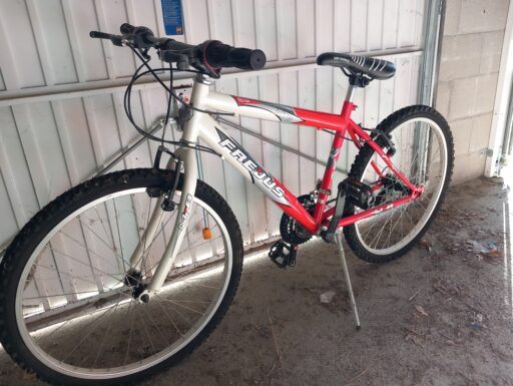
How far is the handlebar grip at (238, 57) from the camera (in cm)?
71.2
